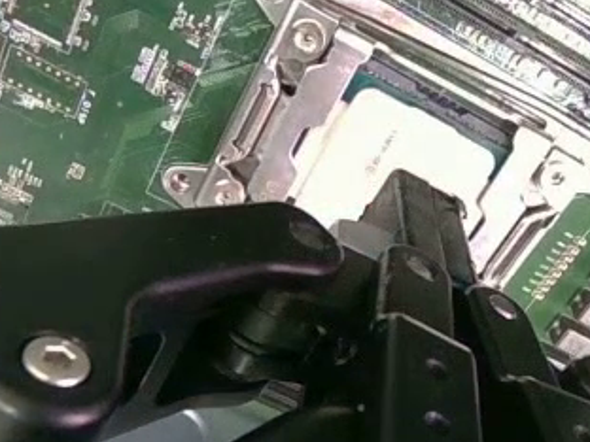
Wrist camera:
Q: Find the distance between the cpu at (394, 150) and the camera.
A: 18.4 centimetres.
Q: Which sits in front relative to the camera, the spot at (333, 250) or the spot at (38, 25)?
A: The spot at (333, 250).
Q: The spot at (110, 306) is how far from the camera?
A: 8.2 centimetres.
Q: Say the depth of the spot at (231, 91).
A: 19.1 centimetres.
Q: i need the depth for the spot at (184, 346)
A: 10.7 centimetres.
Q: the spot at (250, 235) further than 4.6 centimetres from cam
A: Yes.
